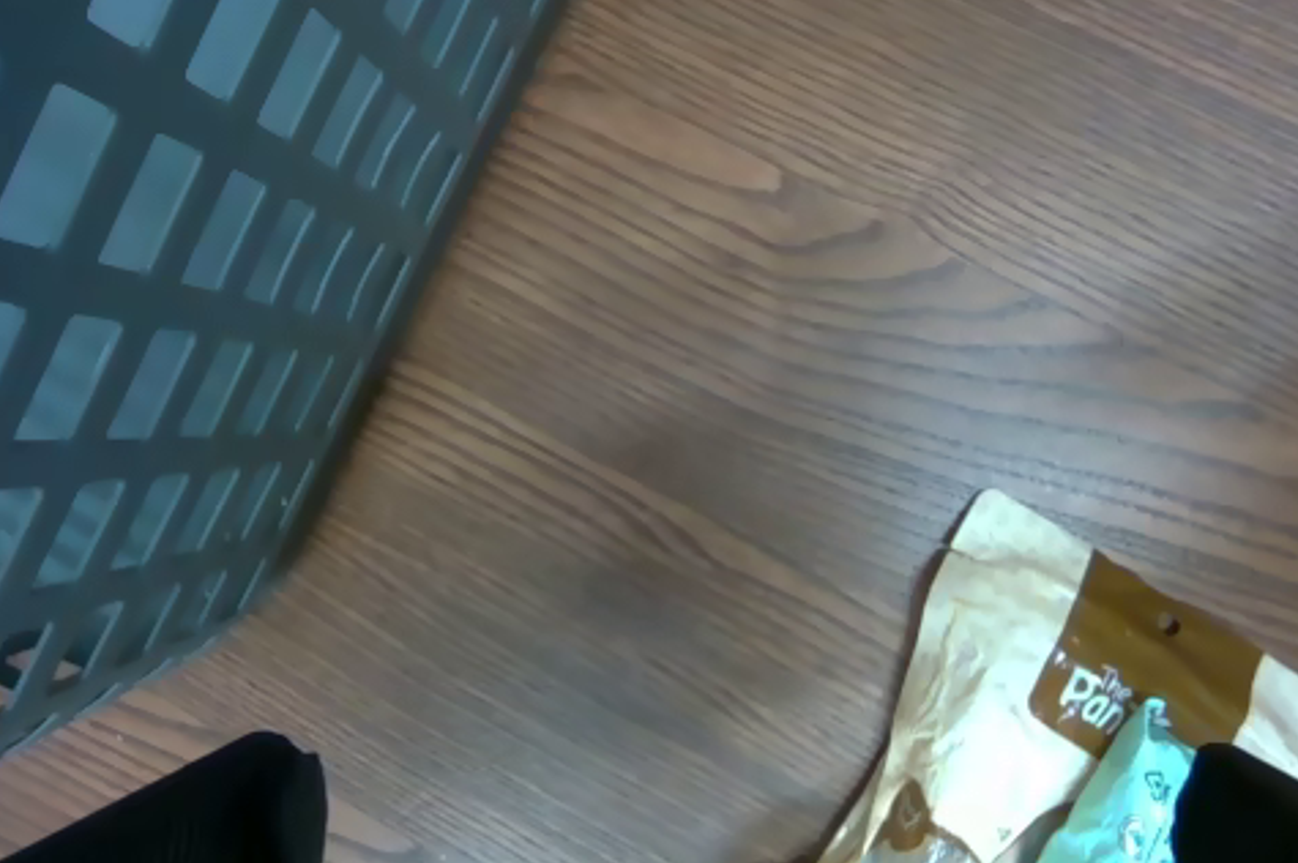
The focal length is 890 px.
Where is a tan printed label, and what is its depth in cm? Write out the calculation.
Position in the image: (1146, 648)
Edges: (1061, 635), (1236, 731)
Apparent size = sqrt((1236 - 1061)**2 + (731 - 635)**2) = 200 px
True size ~ 6.9 cm
Distance from the camera = focal length * true size / apparent size = 890 * 6.9 / 200 = 30.7 cm
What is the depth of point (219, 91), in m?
0.169
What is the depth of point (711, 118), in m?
0.320
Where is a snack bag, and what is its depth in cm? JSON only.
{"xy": [1053, 640], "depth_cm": 28.9}
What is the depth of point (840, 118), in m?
0.316
